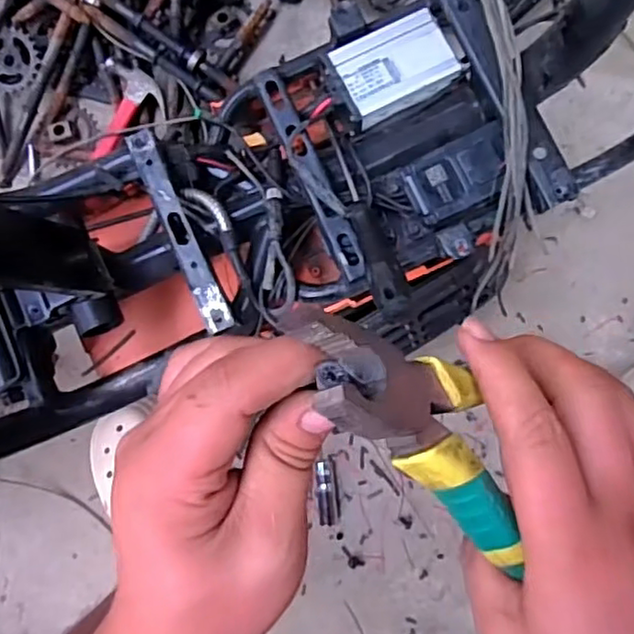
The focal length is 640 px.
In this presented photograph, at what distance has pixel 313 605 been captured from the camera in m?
0.818

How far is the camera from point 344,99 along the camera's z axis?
54.1 cm

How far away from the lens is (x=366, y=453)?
829mm

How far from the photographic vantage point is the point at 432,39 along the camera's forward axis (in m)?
0.552

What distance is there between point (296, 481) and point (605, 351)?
69.8cm

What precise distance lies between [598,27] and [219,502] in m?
0.443

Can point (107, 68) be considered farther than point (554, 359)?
Yes

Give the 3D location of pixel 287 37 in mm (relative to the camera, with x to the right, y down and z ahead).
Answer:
(-42, -393, 885)

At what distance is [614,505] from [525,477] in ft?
0.107

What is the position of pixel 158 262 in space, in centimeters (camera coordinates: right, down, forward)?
(-14.3, -5.0, 57.6)

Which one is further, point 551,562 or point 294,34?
point 294,34

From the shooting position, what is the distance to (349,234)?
0.536 m

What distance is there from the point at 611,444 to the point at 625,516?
0.025 m

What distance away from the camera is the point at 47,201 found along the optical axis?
59.0 centimetres

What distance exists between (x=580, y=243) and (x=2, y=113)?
809mm

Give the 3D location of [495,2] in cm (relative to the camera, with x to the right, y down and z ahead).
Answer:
(15.0, -26.4, 52.6)

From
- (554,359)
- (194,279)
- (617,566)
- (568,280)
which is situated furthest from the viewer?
(568,280)

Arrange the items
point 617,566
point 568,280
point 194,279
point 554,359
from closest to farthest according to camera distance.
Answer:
point 617,566 < point 554,359 < point 194,279 < point 568,280

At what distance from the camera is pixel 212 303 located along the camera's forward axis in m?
0.534

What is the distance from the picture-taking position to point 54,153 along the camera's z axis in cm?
89.5

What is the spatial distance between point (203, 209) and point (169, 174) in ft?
0.146

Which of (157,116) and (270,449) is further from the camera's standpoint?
(157,116)

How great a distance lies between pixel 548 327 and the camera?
31.97 inches
